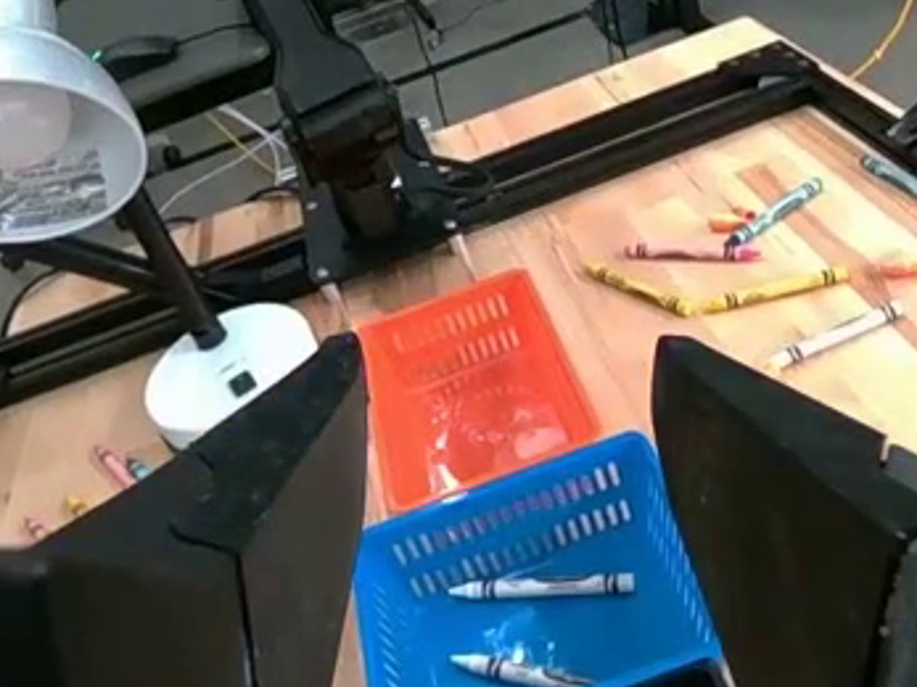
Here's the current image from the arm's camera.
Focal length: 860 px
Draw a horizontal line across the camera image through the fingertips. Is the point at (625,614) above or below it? In the camera image, the point at (625,614) is below the fingertips.
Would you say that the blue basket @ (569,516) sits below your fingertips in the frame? Yes.
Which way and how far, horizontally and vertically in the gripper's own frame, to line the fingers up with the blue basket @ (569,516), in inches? To center the blue basket @ (569,516) on the tool axis, the gripper moves 2.1 in to the right and 9.1 in down.
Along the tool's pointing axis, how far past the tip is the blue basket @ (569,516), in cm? Looks like 25.4 cm.
